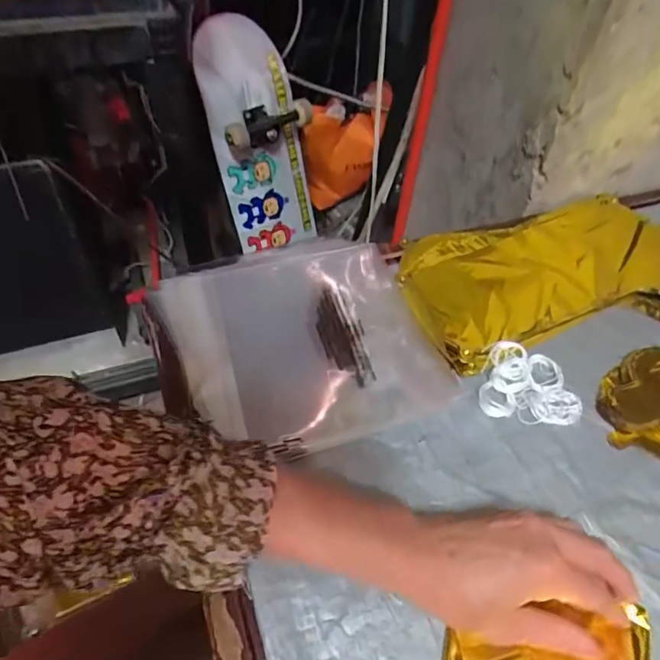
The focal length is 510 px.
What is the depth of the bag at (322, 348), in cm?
47.7
